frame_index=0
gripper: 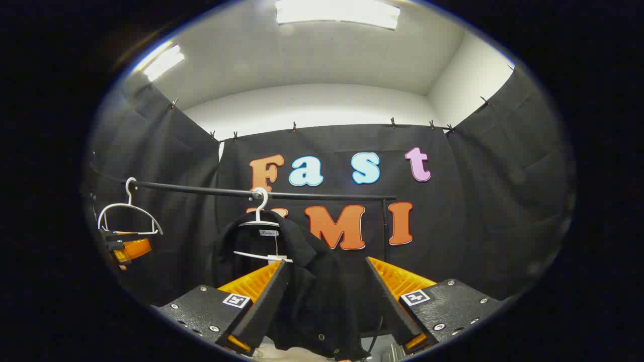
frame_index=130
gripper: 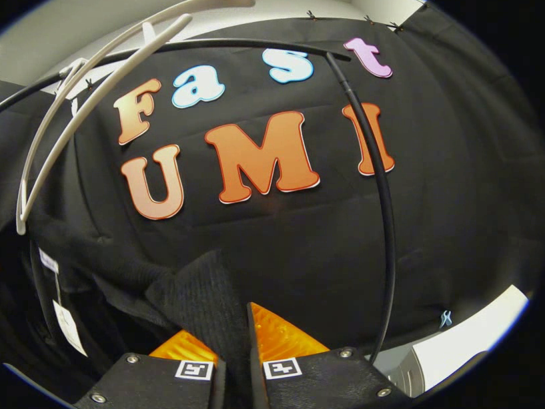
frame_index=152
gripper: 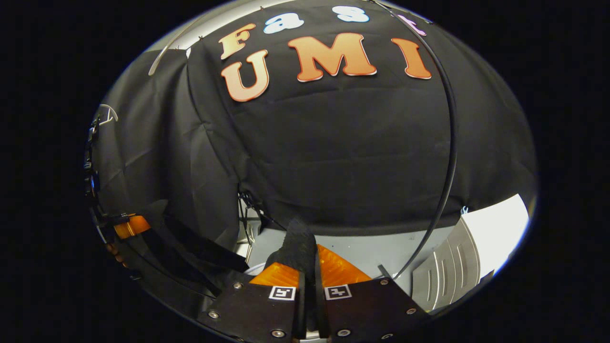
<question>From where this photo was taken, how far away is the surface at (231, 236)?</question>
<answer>approximately 0.95 m</answer>
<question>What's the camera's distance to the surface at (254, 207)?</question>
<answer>approximately 1.04 m</answer>
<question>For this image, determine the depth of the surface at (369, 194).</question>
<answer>approximately 0.84 m</answer>
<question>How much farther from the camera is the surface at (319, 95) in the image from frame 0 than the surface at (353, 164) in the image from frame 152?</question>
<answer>1.63 m</answer>
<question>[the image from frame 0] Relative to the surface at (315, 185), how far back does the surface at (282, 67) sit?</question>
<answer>approximately 0.96 m</answer>
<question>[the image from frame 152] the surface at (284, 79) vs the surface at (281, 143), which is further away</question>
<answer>the surface at (281, 143)</answer>
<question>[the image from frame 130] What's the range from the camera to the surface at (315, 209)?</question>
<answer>approximately 0.79 m</answer>
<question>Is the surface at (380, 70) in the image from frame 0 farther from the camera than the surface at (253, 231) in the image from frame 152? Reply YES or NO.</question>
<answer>YES</answer>
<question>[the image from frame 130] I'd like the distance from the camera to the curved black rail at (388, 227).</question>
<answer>approximately 0.30 m</answer>
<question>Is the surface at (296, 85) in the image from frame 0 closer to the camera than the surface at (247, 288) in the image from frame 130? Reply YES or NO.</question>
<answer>NO</answer>
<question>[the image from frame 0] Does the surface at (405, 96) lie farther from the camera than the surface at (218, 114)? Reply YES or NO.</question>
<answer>YES</answer>
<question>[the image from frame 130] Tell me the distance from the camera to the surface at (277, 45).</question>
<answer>approximately 0.26 m</answer>
